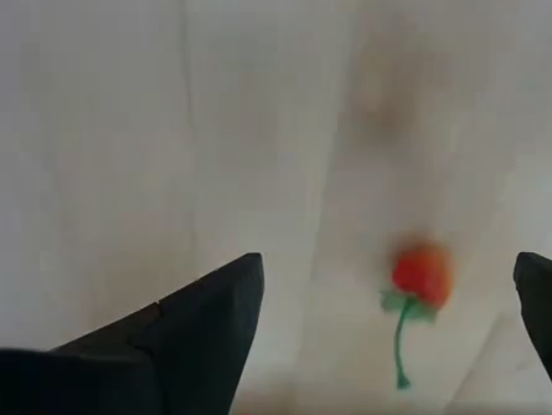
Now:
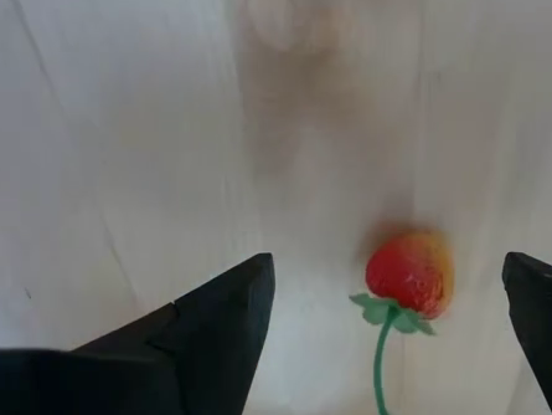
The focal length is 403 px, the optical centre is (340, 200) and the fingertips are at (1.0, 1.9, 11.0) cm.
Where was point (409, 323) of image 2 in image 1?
[421, 314]
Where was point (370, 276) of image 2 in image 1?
[395, 276]
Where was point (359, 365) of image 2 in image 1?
[369, 343]
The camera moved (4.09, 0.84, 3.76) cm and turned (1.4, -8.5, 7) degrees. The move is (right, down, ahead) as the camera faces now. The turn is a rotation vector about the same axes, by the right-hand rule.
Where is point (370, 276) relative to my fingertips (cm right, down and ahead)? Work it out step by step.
Same point in image 1: (395, 276)
Lens distortion: small
Corrected for the turn = (395, 276) rotated by (-1.4, 8.5, -7) degrees = (468, 278)
Disparity in x = 468 - 370 = 98 px
Pixels from centre = 468 - 340 = 128 px
Depth = (focal length · move right - pixels from centre · move ahead) / disparity = (403 · 4.09 - 128 · 3.76) / 98 = (1648.27 - 481.28) / 98 = 1166.99 / 98 = 11.9 cm
Right of the camera = (x - centre x) · depth / focal length = (370 - 340) · 11.9 / 403 = 0.9 cm
Down from the camera = (y - centre y) · depth / focal length = (276 - 200) · 11.9 / 403 = 2.2 cm
Offset = (right, down, depth) - fingertips = (0.9, 2.2, 11.9) - (1.0, 1.9, 11.0) = (-0.1, 0.3, 0.9) cm
Would closing now pinch that exact spot? maybe
